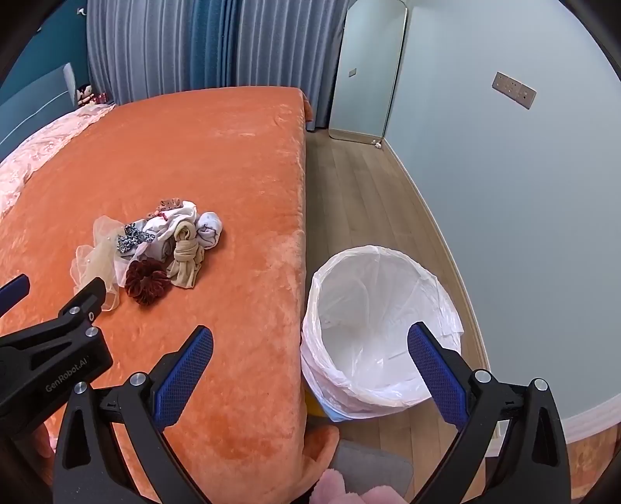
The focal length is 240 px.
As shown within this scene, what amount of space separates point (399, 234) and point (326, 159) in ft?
2.560

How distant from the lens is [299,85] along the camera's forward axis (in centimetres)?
155.9

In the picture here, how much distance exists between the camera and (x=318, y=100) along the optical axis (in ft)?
5.552

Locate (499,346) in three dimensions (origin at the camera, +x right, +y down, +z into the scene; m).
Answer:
(0.742, 0.342, 0.690)

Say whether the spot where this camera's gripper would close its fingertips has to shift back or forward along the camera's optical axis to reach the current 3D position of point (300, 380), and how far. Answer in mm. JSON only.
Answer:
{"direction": "forward", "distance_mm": 170}

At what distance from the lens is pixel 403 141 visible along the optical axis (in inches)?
60.97

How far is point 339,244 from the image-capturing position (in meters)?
1.114

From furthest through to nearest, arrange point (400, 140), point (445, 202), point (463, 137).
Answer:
point (400, 140)
point (445, 202)
point (463, 137)

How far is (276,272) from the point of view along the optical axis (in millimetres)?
386

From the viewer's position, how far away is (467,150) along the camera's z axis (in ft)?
2.940

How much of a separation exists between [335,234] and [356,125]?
1298 millimetres

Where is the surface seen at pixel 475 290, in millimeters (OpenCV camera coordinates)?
(726, 133, 885)

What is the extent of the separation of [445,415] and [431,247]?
4.246 ft

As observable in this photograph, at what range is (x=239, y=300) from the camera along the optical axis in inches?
13.44

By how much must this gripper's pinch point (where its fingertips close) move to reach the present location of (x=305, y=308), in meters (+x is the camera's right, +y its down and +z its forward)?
(-0.012, 0.045, 0.279)

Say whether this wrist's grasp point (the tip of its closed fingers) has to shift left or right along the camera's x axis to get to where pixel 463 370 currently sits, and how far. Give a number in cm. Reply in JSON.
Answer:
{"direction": "right", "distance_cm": 5.4}

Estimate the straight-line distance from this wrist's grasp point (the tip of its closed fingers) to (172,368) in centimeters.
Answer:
7.8

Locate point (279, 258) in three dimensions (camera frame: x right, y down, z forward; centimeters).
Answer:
(-5.5, -0.4, 40.8)

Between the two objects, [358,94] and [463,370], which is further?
[358,94]

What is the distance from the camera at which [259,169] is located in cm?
55.9

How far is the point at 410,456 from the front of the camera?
0.572 meters

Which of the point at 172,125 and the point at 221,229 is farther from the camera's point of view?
the point at 172,125

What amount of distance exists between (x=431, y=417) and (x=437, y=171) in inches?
48.73

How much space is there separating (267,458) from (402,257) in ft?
1.194

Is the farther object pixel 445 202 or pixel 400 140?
pixel 400 140

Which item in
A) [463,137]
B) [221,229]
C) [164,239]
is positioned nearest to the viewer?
[164,239]

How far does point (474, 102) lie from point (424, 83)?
0.566m
